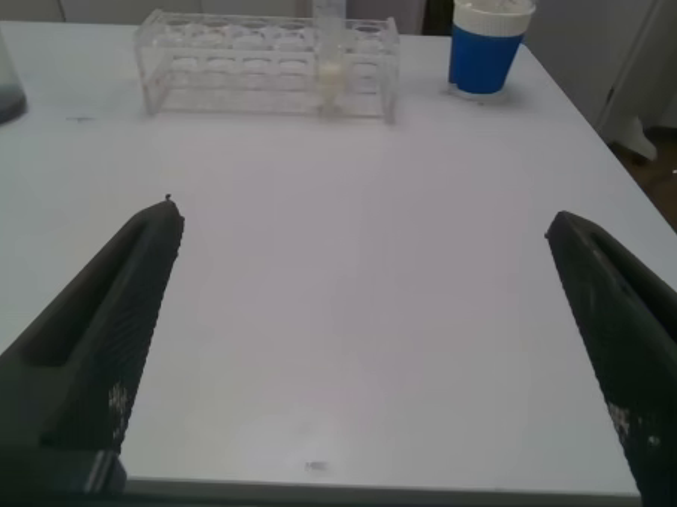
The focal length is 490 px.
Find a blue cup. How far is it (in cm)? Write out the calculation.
Position in the image: (492, 12)
Endpoints: (452, 41), (517, 47)
Span in pixels = sqrt((517 - 452)**2 + (47 - 41)**2) = 65 px
Actual span ~ 6.3 cm
Depth = focal length * actual span / span in pixels = 490 * 6.3 / 65 = 47.5 cm
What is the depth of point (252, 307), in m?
0.290
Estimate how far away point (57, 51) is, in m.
0.574
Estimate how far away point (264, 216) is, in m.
0.354
